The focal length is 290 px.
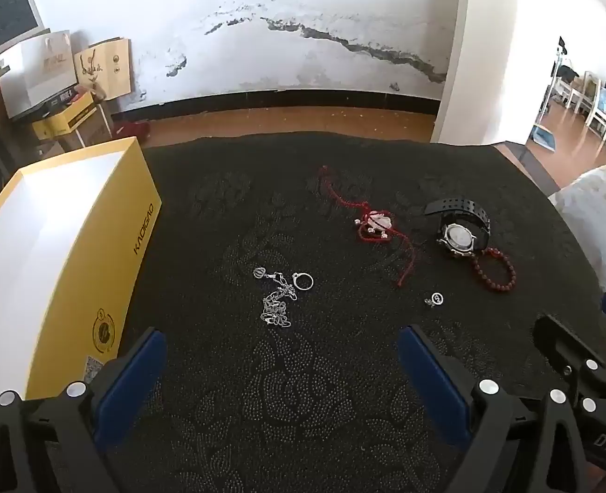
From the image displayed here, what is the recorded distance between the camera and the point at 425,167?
1.372 ft

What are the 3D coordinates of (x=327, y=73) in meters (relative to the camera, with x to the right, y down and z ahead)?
(0.148, -0.942, 1.358)

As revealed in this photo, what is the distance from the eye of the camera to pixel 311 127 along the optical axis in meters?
1.351

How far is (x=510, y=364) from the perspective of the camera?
0.736ft

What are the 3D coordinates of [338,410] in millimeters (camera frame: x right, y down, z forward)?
(32, 135, 209)

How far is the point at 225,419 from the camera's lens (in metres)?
0.199

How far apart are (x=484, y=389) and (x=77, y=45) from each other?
2.001 meters

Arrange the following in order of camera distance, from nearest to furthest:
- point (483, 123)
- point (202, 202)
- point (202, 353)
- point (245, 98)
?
point (202, 353) → point (202, 202) → point (483, 123) → point (245, 98)

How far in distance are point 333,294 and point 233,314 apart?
0.100m

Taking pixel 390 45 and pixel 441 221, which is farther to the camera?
pixel 390 45

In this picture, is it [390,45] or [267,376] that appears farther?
[390,45]

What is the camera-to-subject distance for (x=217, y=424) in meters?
0.196

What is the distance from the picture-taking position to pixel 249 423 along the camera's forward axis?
199 millimetres

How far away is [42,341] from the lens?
4.88 inches

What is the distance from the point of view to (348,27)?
1148 mm

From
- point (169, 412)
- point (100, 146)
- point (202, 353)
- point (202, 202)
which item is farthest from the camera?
point (202, 202)

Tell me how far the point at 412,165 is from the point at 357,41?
1.243 meters

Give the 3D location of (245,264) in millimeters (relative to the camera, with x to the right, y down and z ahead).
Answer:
(-61, 19, 299)

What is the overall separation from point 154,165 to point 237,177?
16.0cm

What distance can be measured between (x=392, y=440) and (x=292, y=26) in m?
1.592

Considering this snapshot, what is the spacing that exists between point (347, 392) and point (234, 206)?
0.253 metres

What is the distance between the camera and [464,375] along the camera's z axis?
2.92 inches

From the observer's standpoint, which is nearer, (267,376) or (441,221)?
(267,376)
